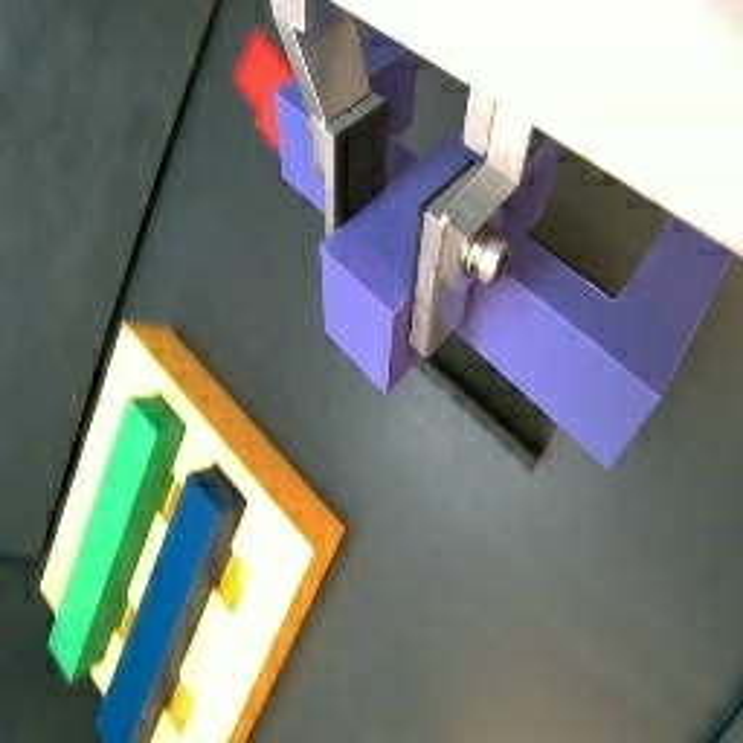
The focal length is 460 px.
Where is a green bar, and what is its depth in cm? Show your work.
Pixel: (120, 529)
Endpoints: (86, 529), (141, 547)
Size in pixels = sqrt((141 - 86)^2 + (547 - 529)^2) = 58 px
True size ≈ 4.5 cm
Distance from the camera = focal length * true size / size in pixels = 460 * 4.5 / 58 = 35.7 cm
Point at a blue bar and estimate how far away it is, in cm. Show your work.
Pixel: (172, 610)
Endpoints: (143, 599), (198, 619)
Size in pixels = sqrt((198 - 143)^2 + (619 - 599)^2) = 59 px
True size ≈ 4.3 cm
Distance from the camera = focal length * true size / size in pixels = 460 * 4.3 / 59 = 33.5 cm
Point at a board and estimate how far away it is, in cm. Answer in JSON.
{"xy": [277, 570], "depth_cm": 33.1}
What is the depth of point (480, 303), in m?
0.163
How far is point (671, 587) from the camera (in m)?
0.275
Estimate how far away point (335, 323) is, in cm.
16.7
